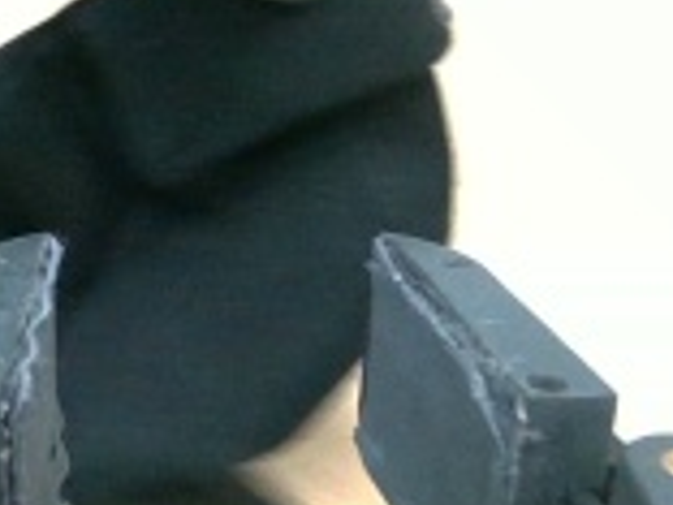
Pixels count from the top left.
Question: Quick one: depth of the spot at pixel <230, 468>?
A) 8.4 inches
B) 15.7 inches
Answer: A

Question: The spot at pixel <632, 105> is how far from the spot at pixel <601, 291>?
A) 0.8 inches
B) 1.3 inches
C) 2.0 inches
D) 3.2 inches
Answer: D

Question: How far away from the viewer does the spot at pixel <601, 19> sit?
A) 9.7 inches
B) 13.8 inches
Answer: B

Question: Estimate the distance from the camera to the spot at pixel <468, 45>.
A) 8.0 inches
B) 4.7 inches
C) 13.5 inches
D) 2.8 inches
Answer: C

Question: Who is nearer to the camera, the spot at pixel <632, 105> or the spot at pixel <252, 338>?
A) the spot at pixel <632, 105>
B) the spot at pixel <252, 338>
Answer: B

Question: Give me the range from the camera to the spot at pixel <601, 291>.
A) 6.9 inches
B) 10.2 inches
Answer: B

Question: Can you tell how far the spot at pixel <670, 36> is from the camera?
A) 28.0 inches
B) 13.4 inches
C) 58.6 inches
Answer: B

